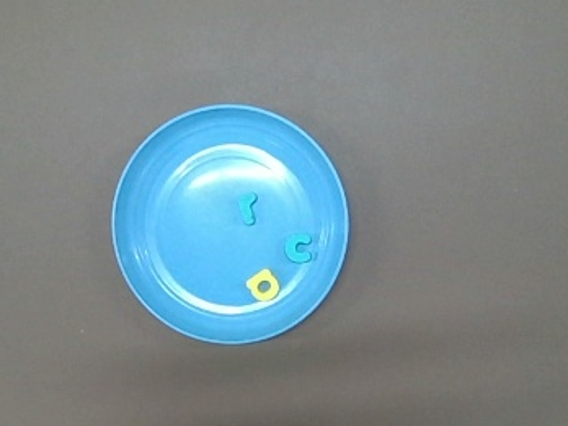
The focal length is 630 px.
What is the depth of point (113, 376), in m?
0.578
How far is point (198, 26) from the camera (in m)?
0.525
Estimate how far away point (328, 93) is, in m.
0.526
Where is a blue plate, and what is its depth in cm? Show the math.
Position in the image: (230, 213)
Endpoints: (146, 140), (314, 307)
Size in the image = √((314 − 146)² + (307 − 140)²) = 237 px
Physical size ≈ 19.7 cm
Depth = focal length × physical size ÷ size in the image = 630 × 19.7 ÷ 237 = 52.4 cm
